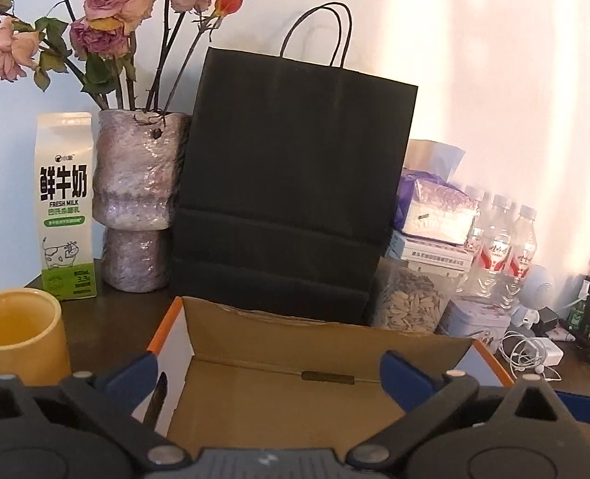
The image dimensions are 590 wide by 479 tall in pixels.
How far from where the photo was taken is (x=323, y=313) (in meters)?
0.45

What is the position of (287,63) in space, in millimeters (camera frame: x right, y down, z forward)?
(-5, -207, 374)

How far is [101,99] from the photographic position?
36.3 centimetres

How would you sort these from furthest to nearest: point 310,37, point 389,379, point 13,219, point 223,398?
point 13,219 > point 310,37 > point 223,398 > point 389,379

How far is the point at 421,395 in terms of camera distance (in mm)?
103

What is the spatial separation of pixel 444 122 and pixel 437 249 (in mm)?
235

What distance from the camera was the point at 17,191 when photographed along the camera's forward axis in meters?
0.49

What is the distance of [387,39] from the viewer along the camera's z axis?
0.46 m

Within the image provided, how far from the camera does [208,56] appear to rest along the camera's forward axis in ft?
1.20

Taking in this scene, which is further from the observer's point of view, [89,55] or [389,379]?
[89,55]

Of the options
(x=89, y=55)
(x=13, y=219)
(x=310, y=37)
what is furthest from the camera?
(x=13, y=219)

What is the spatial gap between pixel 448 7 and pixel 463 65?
10.4 centimetres

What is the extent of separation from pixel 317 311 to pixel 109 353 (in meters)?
0.26

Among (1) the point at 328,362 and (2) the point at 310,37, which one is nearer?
(1) the point at 328,362

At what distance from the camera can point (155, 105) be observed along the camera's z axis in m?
0.36

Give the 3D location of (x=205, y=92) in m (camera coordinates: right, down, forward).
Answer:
(-0.101, -0.174, 0.374)

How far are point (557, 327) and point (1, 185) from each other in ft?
3.81

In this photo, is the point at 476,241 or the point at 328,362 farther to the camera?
the point at 476,241

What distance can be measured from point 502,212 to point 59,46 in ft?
2.27

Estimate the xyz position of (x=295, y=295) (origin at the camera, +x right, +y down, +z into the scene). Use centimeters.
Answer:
(0.1, 7.2, 44.3)

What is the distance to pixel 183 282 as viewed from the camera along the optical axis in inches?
17.18

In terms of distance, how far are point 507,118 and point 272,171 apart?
42.5 cm

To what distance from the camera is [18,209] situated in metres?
0.50
